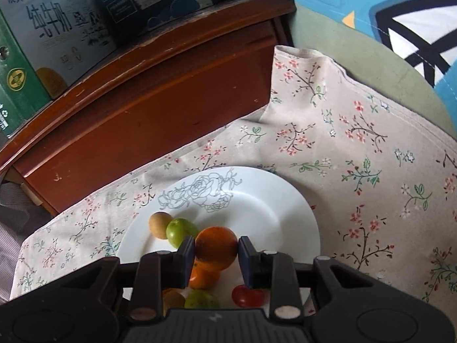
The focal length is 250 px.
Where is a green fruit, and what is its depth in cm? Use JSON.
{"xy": [178, 229], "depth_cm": 22.1}
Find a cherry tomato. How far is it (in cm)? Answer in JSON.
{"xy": [244, 297], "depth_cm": 16.7}
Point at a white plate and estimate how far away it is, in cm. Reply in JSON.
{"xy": [250, 201], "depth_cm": 24.5}
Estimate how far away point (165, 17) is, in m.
0.397
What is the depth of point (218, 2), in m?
0.369
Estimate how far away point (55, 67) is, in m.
0.251
